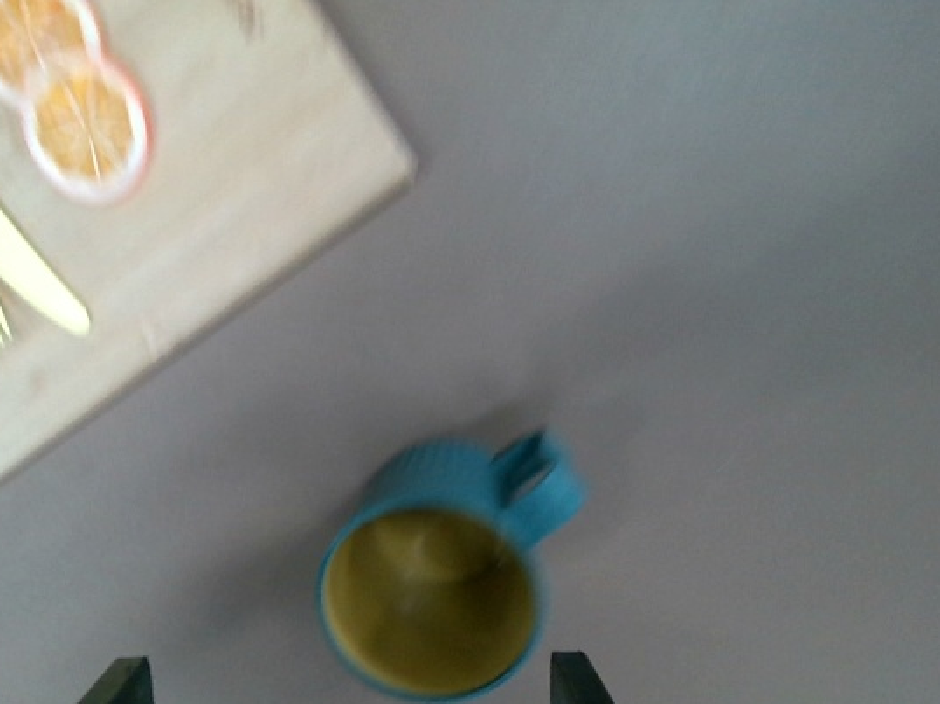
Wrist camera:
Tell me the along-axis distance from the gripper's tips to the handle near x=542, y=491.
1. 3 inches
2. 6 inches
1

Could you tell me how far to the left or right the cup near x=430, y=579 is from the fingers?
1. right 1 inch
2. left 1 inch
1

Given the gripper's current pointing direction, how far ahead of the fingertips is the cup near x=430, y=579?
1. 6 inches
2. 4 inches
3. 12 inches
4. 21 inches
1

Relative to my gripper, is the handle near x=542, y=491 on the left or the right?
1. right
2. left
1

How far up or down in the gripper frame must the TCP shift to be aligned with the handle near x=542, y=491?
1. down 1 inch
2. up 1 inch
2

